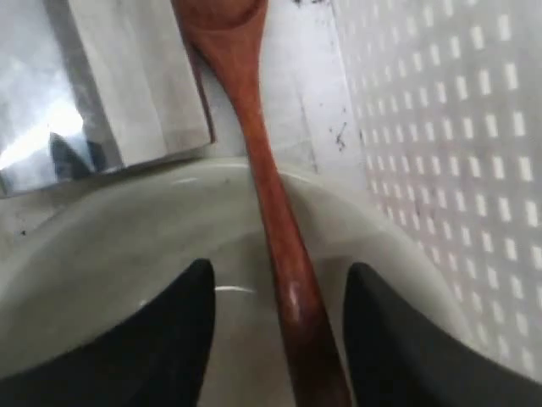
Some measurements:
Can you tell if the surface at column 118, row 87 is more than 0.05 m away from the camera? Yes.
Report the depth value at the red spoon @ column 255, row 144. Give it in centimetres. 12.3 cm or so.
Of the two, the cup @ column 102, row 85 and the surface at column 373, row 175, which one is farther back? The surface at column 373, row 175 is more distant.
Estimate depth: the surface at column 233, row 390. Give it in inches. Looks like 5.9 in.
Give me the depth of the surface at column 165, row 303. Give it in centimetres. Roughly 8.9 cm from the viewpoint.
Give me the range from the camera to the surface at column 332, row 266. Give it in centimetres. 13.7 cm.
